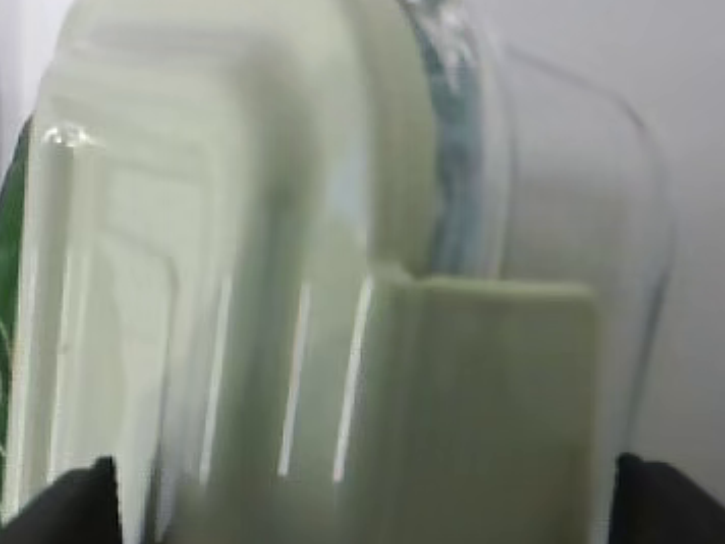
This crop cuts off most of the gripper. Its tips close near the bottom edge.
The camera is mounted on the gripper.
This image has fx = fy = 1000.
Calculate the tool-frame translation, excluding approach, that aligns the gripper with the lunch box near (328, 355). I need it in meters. 0.003 metres left; 0.033 metres up.
